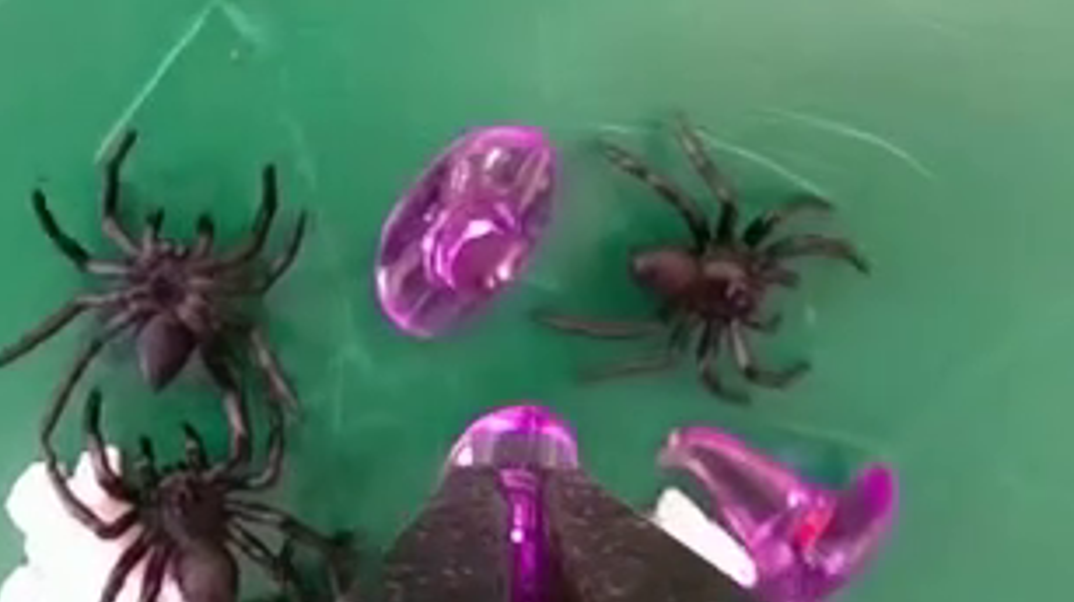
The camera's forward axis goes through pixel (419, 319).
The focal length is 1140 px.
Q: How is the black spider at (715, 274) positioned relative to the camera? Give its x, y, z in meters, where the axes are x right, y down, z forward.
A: (0.032, -0.005, 0.122)
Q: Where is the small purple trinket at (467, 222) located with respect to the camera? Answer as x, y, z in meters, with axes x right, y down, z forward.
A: (0.005, -0.010, 0.118)
